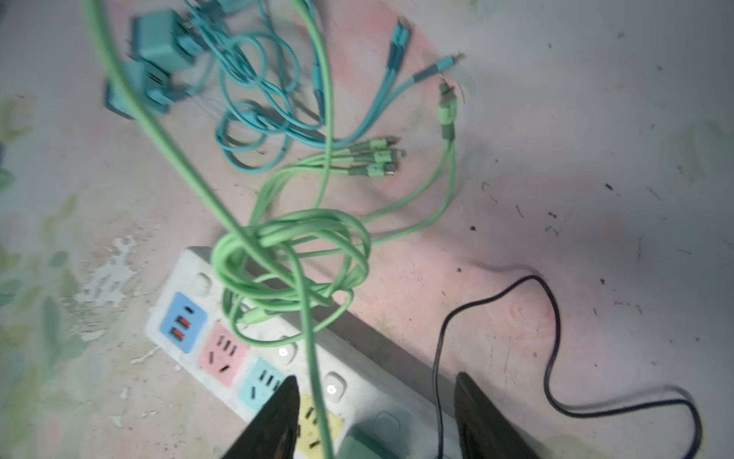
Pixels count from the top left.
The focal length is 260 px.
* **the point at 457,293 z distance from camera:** 19.6 cm
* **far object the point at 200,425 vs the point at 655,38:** the point at 200,425
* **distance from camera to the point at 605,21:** 19.1 cm
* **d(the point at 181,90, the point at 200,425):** 29.6 cm
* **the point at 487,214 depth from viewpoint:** 19.6 cm
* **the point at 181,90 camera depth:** 25.8 cm
